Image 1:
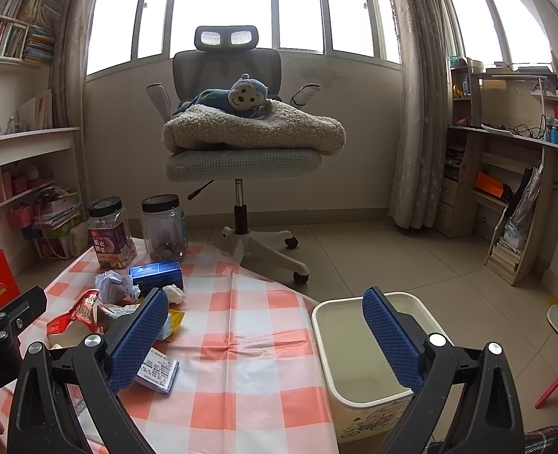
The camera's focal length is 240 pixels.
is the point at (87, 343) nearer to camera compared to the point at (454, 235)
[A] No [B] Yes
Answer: B
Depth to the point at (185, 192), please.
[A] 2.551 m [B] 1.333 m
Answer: B
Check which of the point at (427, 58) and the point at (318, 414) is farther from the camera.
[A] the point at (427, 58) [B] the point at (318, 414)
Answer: A
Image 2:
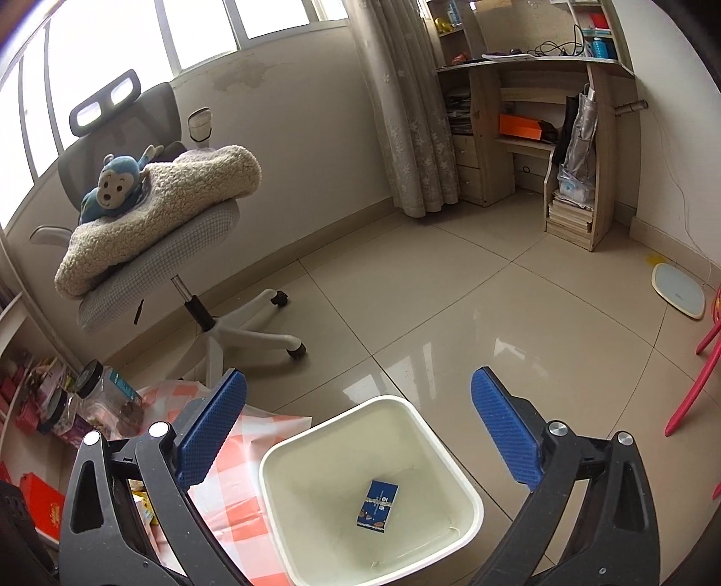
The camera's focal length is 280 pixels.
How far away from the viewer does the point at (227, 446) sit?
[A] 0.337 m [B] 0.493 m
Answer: A
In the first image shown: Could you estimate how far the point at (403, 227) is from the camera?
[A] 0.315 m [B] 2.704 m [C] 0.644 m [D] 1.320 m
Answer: D
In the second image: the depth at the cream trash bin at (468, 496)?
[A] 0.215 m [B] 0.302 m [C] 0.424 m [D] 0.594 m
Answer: A
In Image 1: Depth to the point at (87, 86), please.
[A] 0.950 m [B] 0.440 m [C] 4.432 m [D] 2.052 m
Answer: A
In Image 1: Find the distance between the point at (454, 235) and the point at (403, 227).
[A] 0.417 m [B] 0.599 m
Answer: A
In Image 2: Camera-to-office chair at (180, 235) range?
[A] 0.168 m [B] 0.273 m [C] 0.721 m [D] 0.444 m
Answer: D
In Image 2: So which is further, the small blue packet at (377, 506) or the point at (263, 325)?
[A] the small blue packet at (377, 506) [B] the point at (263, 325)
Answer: B
